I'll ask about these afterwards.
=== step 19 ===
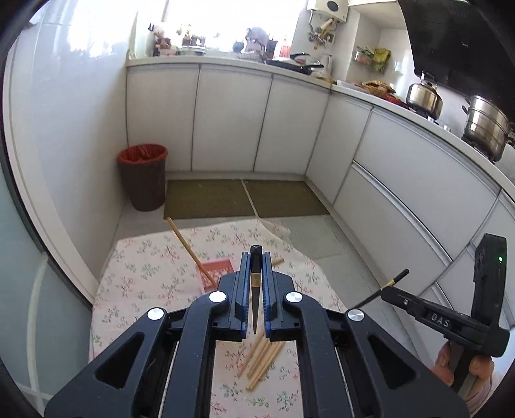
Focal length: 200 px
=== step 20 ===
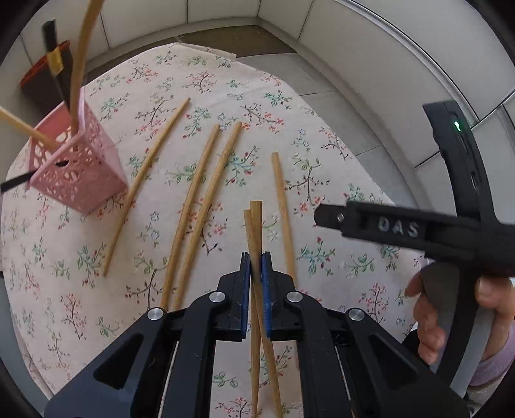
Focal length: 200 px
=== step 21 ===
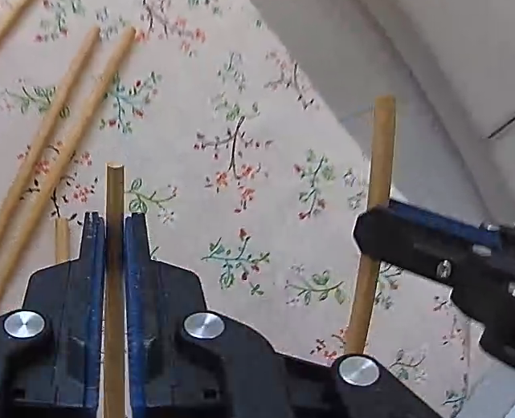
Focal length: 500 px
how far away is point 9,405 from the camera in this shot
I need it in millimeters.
66mm.

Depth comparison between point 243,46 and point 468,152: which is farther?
Point 468,152.

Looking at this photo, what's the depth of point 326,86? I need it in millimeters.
773mm.

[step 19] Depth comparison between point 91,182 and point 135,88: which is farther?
Point 135,88.

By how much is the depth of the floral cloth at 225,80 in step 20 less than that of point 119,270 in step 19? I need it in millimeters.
150mm.

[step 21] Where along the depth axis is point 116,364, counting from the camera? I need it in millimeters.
133mm.

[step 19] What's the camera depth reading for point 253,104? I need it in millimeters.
1014mm.

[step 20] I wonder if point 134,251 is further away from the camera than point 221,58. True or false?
False.

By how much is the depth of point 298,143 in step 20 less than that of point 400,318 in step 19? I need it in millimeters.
432mm.

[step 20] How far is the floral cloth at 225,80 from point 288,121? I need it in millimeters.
122mm.

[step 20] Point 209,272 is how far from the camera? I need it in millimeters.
175mm.

